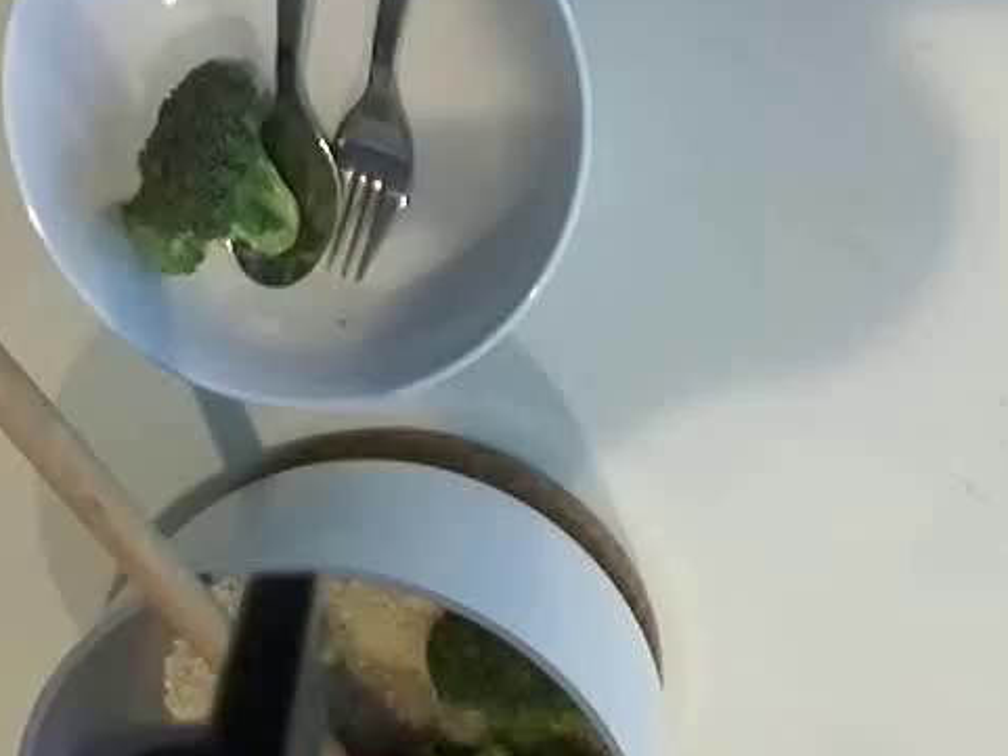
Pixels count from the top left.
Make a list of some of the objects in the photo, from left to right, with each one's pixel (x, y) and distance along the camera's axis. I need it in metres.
green broccoli: [208, 179], 0.467 m
green broccoli: [468, 664], 0.538 m

